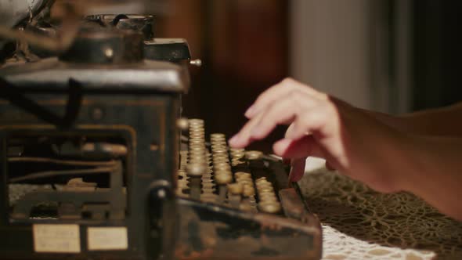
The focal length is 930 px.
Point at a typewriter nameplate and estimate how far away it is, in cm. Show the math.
Pixel: (56, 238)
Edge pixels: (34, 237), (79, 240)
Apparent size = √((79 - 34)² + (240 - 237)²) = 45 px
True size ≈ 4.1 cm
Distance = focal length · true size / apparent size = 930 · 4.1 / 45 = 84.7 cm
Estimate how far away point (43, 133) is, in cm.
81.8
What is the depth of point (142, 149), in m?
0.817
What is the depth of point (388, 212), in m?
1.022
